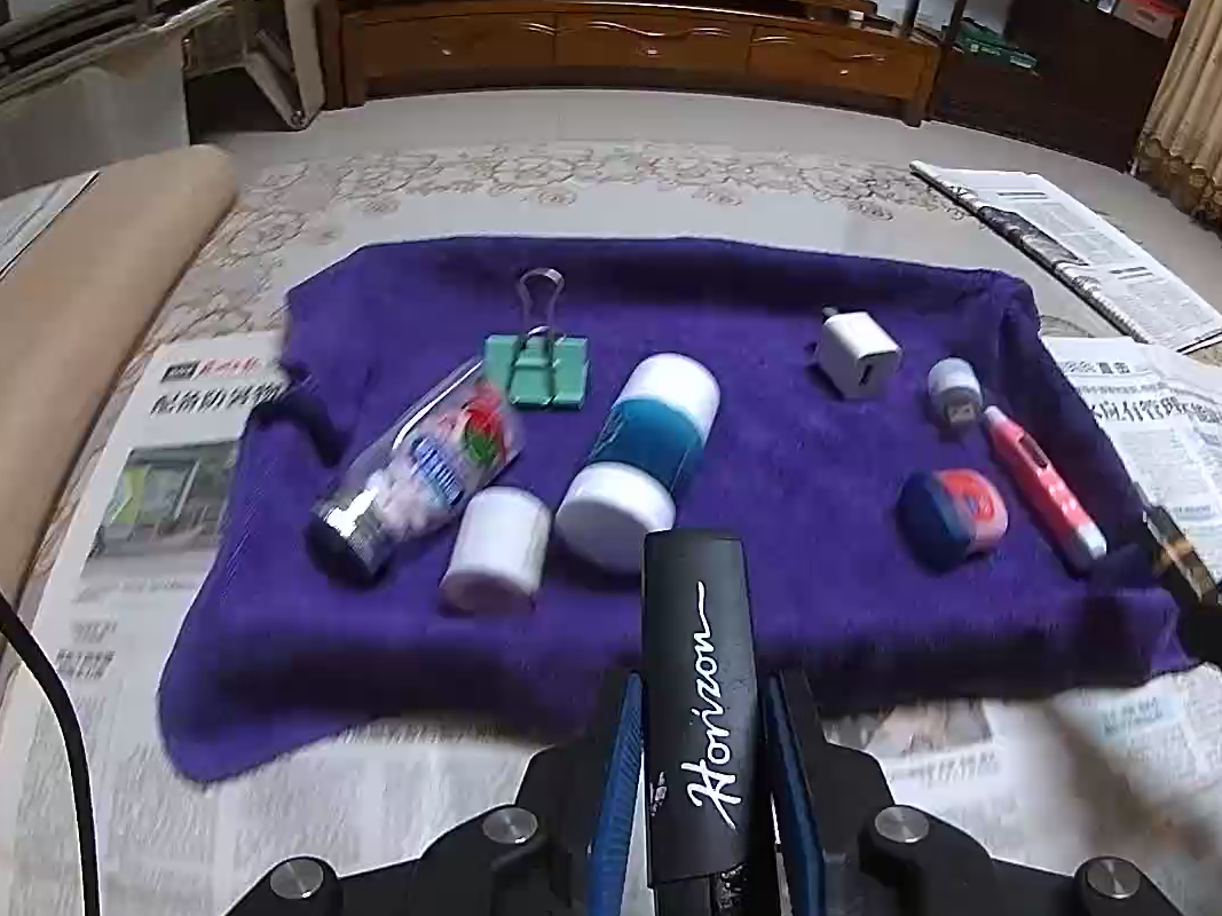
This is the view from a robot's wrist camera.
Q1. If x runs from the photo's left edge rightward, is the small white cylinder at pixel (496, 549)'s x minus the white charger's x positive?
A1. no

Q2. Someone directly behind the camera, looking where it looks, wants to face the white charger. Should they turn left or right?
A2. right

